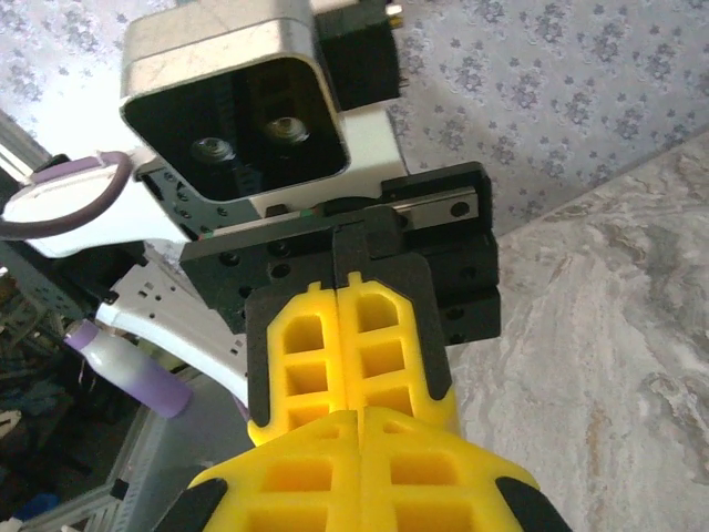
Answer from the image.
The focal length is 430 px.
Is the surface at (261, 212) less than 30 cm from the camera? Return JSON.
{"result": true}
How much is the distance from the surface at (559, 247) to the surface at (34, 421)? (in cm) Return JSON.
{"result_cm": 274.1}
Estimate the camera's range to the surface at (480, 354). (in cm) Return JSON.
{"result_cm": 54.0}
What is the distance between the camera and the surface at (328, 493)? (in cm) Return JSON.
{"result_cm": 6.0}
